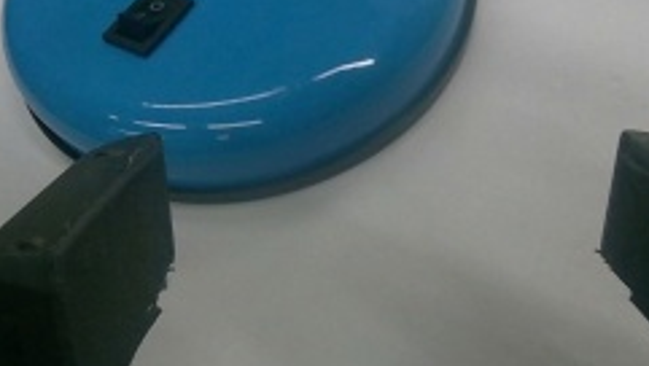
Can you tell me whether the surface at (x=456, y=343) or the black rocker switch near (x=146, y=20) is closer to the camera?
Comparing the surface at (x=456, y=343) with the black rocker switch near (x=146, y=20), the nearer to the camera is the surface at (x=456, y=343).
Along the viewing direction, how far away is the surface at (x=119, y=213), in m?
The surface at (x=119, y=213) sits 0.080m from the camera.
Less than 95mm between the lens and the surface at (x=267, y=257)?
No.
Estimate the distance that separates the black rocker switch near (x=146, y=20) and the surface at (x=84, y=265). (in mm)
The distance from the black rocker switch near (x=146, y=20) to the surface at (x=84, y=265) is 100mm.
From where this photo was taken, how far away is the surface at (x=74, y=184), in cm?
In camera coordinates, the surface at (x=74, y=184) has a depth of 8.1cm.
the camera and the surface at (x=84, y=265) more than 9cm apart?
No.
